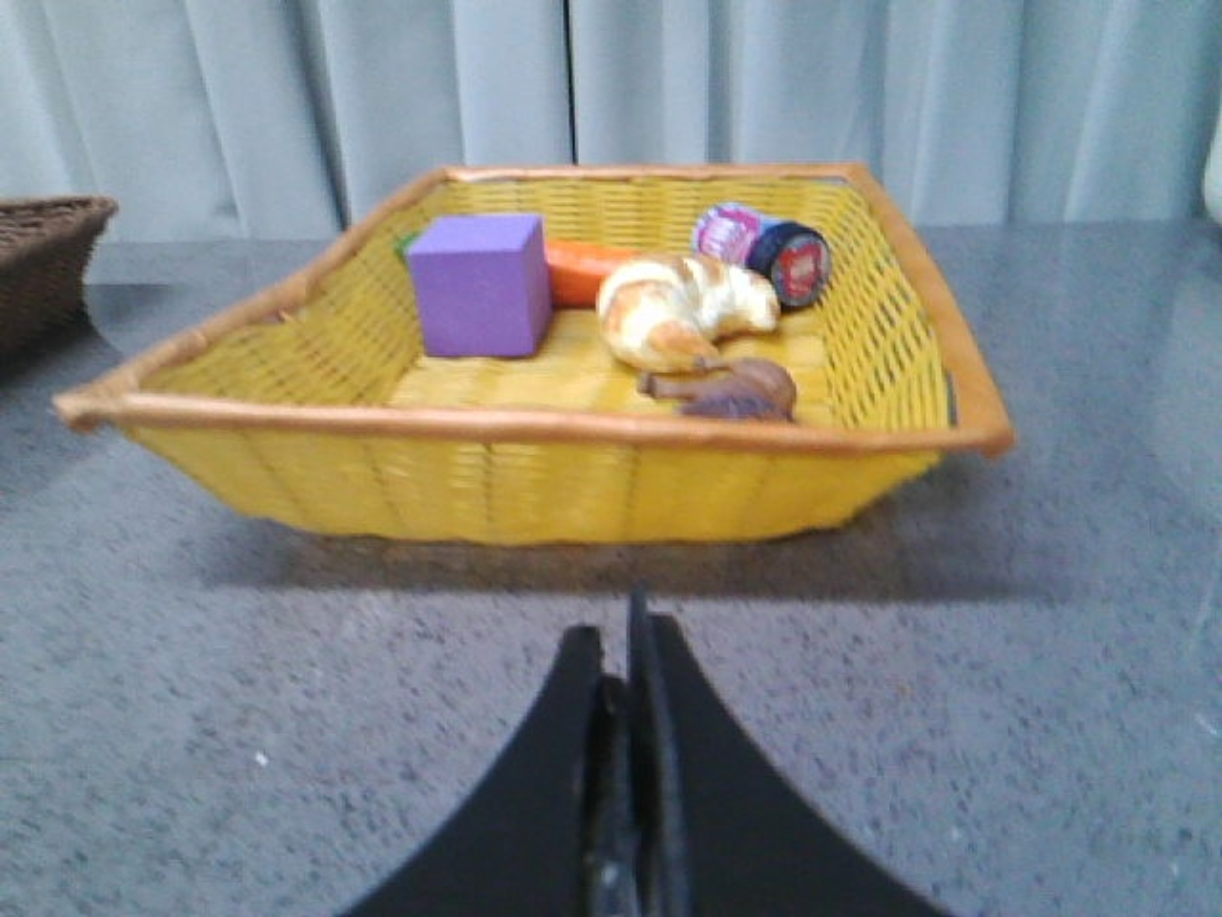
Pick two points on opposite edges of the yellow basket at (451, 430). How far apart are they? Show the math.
Physical size ≈ 29.2 cm
Edge pixels: (128, 361), (975, 348)
Size in pixels = √((975 − 128)² + (361 − 348)²) = 847 px
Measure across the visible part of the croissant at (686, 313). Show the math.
Physical size ≈ 9.6 cm
Edge pixels: (598, 313), (778, 313)
Size in pixels = 778 − 598 = 180 px
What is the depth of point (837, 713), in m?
0.261
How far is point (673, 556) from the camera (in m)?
0.333
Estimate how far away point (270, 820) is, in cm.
23.7
